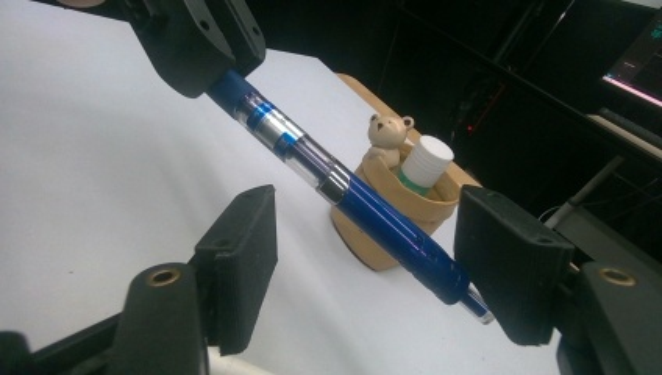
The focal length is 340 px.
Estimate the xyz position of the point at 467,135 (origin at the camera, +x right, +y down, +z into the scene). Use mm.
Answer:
(814, -312, 2024)

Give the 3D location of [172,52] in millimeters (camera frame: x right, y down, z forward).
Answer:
(-46, -39, 97)

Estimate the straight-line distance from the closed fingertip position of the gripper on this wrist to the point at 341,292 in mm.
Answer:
140

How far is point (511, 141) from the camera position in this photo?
5.815 ft

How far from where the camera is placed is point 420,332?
0.23 m

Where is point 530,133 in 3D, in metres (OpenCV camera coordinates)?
(0.987, -0.267, 1.676)

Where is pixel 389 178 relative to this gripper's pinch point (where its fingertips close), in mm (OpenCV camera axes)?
(31, -12, 120)

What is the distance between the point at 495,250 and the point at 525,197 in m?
1.83

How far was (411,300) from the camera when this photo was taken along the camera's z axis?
25.6 cm

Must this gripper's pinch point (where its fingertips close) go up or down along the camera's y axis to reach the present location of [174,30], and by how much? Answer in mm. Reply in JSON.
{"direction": "up", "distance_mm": 50}

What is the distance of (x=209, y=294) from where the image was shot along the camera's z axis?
6.6 centimetres

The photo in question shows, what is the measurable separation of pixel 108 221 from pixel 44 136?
9.3 centimetres

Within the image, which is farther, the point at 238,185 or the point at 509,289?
the point at 238,185

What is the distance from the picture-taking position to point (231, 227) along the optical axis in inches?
2.98

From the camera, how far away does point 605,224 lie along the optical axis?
4.670 ft

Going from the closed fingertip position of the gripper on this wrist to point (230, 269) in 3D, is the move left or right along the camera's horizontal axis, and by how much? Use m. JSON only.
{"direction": "left", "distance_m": 0.028}

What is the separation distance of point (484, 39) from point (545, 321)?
154.3 centimetres

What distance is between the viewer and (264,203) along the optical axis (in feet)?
0.29

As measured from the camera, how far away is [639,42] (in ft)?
3.96

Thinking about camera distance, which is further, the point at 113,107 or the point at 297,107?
the point at 297,107

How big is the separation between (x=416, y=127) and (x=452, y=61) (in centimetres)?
31.9

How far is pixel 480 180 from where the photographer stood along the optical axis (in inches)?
76.29

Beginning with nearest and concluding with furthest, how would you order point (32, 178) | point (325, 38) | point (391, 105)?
point (32, 178) < point (325, 38) < point (391, 105)

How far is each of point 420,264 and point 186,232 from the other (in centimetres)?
18.0

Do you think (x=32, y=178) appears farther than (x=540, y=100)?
No

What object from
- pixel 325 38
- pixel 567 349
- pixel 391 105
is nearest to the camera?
pixel 567 349
